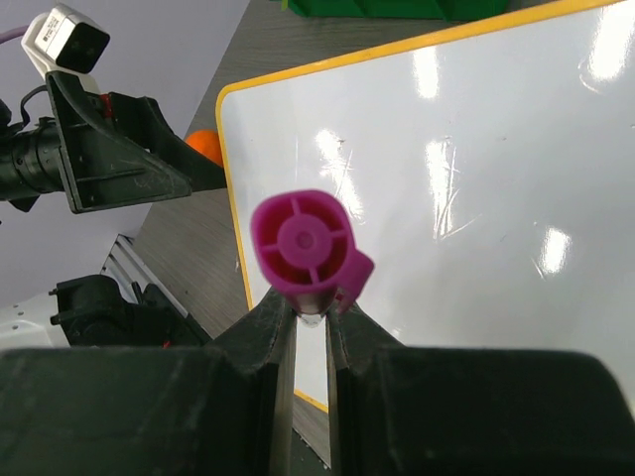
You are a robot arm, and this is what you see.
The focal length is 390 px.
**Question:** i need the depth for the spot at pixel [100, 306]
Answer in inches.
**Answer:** 18 inches

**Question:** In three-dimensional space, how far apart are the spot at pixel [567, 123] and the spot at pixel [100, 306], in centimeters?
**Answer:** 49 centimeters

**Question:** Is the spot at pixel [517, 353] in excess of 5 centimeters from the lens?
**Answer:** no

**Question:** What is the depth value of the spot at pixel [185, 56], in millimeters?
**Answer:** 742 millimeters

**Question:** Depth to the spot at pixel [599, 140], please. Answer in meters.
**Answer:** 0.15 meters

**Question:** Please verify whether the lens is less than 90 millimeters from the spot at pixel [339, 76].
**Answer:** no

